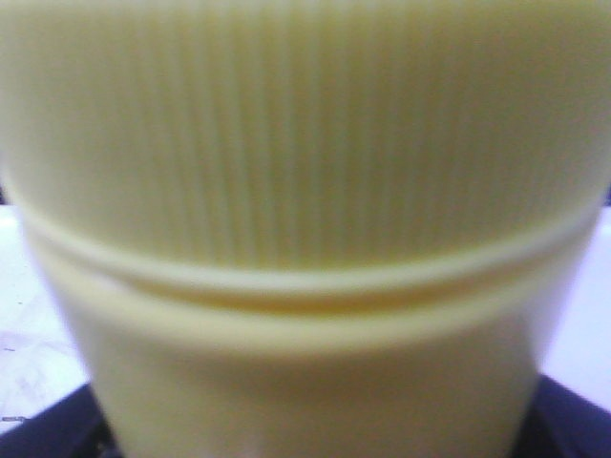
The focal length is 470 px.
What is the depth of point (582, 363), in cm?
19.9
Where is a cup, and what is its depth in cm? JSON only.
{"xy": [308, 217], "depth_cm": 6.3}
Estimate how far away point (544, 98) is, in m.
0.07
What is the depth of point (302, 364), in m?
0.06
